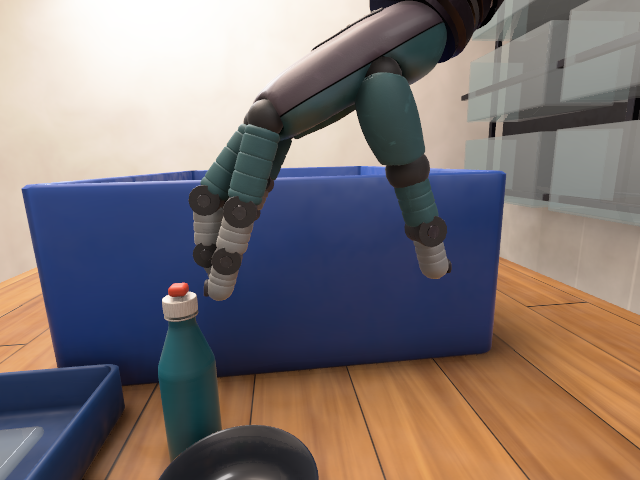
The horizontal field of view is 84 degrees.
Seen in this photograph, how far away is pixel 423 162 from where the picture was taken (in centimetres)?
17.7

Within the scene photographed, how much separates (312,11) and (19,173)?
78.76 inches

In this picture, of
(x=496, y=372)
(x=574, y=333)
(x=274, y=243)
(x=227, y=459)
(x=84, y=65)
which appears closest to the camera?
(x=227, y=459)

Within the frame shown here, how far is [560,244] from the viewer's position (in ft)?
6.640

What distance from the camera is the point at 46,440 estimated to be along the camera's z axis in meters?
0.376

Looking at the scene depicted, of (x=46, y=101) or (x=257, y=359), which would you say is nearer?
(x=257, y=359)

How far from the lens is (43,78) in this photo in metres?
2.043

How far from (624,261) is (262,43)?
222.4 centimetres

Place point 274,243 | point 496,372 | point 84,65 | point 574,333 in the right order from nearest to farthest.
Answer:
point 274,243 → point 496,372 → point 574,333 → point 84,65

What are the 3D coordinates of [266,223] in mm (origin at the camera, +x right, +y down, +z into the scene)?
(-68, -21, 452)

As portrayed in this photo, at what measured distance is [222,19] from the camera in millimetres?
2087

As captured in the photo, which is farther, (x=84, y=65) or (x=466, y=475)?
(x=84, y=65)

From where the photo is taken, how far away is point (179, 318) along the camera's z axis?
319mm

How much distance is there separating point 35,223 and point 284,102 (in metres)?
0.415

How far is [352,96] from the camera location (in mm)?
169

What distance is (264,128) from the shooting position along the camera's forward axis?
0.533ft

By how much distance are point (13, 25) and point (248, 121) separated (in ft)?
8.872

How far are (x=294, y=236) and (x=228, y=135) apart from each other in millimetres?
1955

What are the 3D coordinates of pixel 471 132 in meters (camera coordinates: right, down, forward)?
(1.020, -0.724, 2.401)

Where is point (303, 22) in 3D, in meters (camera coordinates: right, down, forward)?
(-0.099, -1.305, 2.141)

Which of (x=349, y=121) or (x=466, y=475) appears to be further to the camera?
(x=349, y=121)

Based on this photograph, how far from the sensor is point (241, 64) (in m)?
2.149

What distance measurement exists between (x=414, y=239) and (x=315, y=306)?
308mm
